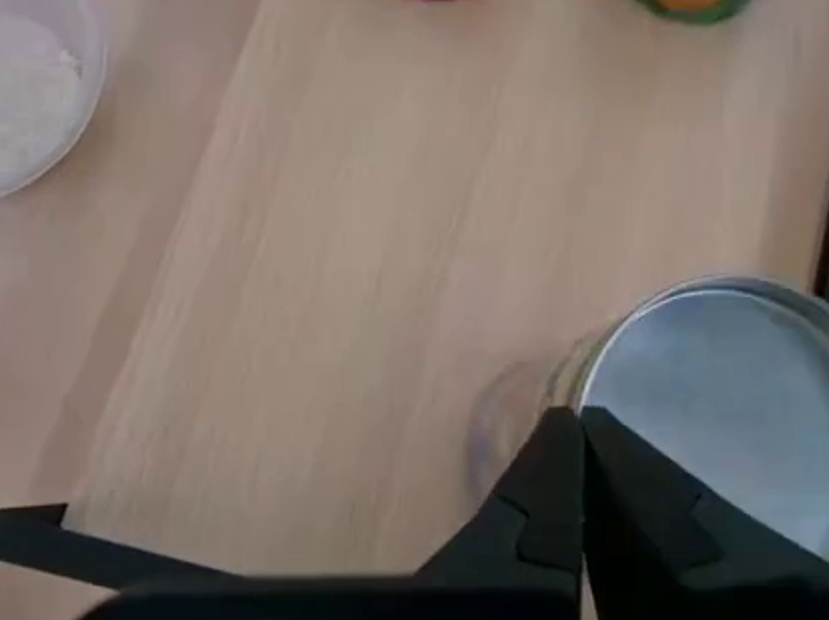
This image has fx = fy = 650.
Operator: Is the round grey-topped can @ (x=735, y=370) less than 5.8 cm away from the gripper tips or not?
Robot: yes
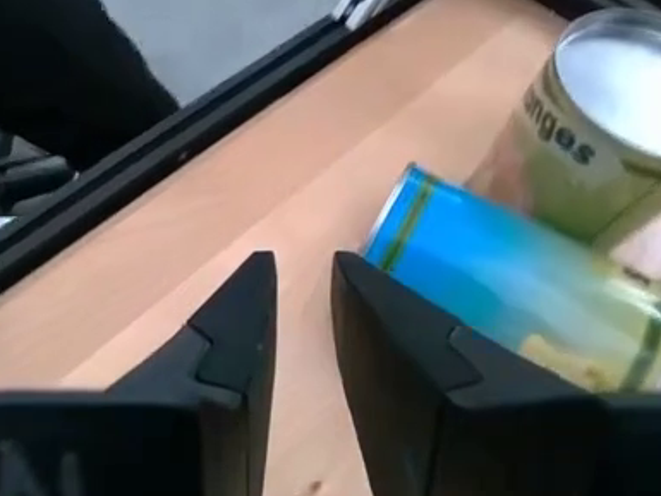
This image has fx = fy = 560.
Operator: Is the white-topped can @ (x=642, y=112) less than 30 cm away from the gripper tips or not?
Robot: yes
